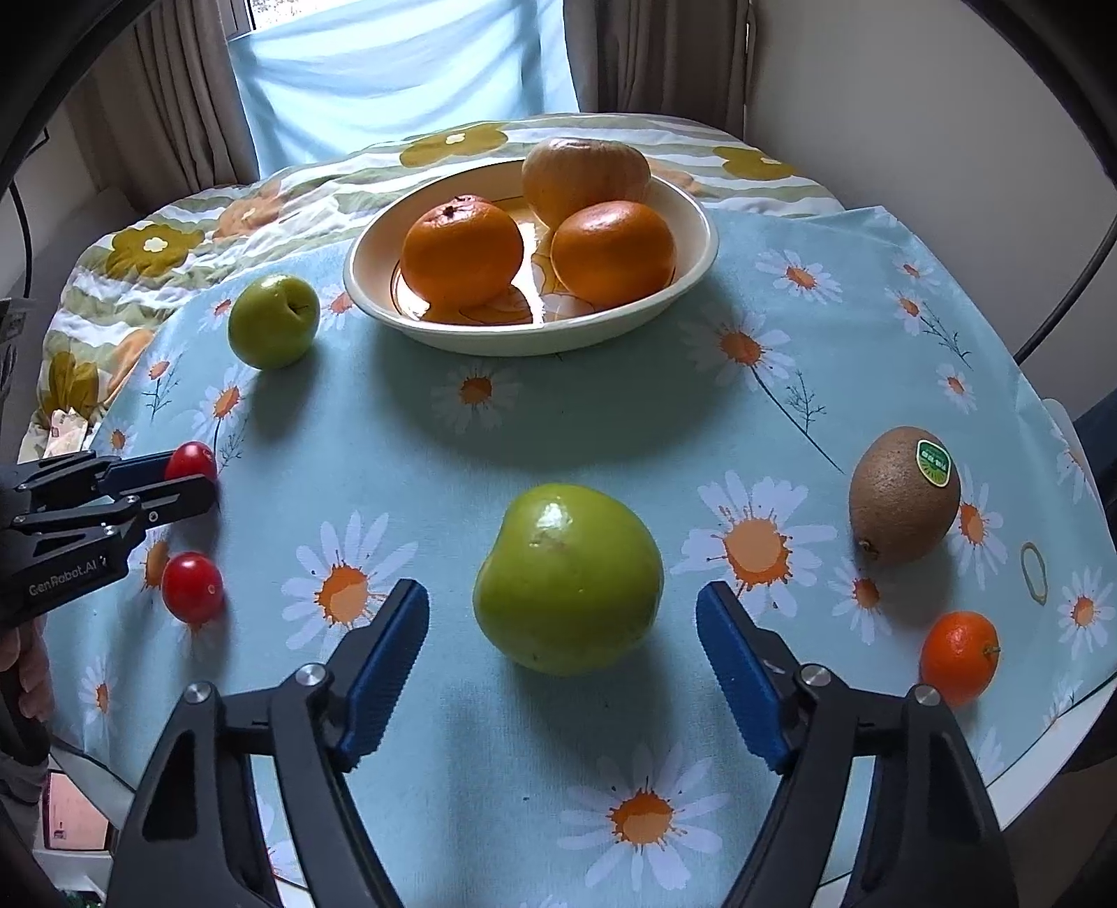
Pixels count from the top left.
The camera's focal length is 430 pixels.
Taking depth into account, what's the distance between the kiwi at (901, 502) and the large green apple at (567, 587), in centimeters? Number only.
12.3

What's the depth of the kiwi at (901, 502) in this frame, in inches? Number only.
4.6

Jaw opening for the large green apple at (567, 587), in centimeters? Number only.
4.4

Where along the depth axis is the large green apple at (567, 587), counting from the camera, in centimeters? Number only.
9.5

